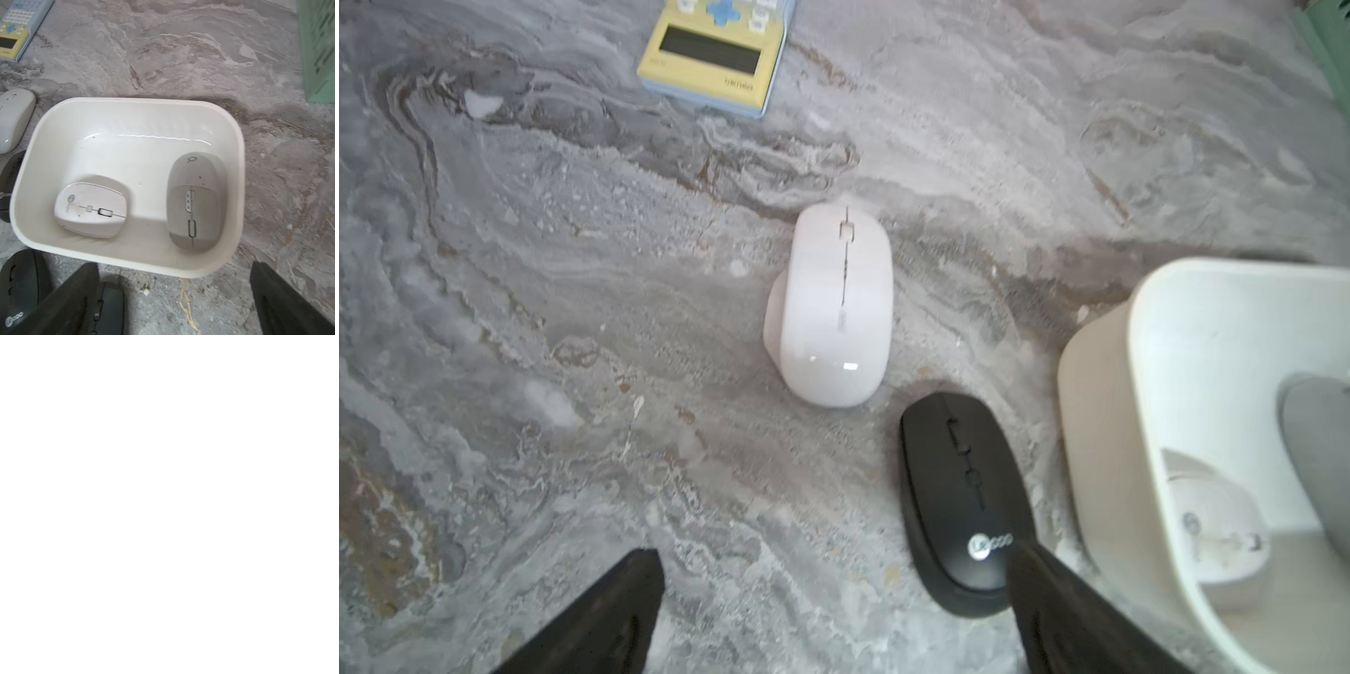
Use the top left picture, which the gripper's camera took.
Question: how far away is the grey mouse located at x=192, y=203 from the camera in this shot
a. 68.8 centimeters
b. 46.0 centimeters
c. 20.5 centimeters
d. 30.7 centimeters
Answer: c

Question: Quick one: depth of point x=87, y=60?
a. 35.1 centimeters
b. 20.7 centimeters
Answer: a

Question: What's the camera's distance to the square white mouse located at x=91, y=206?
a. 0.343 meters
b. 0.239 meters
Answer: b

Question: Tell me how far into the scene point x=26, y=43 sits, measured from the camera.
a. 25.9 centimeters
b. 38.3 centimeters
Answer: b

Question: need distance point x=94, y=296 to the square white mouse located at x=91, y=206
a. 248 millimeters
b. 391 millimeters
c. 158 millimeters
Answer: c

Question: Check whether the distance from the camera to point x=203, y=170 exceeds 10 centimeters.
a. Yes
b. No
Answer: a

